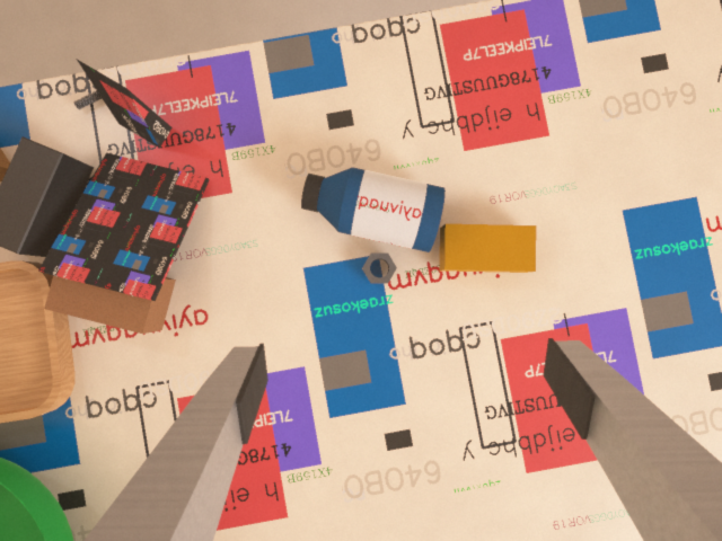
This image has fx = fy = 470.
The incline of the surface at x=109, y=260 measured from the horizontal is 22°.
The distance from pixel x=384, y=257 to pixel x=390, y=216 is 4.9 centimeters.
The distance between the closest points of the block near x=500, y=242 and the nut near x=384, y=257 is 3.8 centimeters.
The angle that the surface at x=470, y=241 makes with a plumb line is 90°.
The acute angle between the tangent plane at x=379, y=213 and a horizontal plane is 20°.
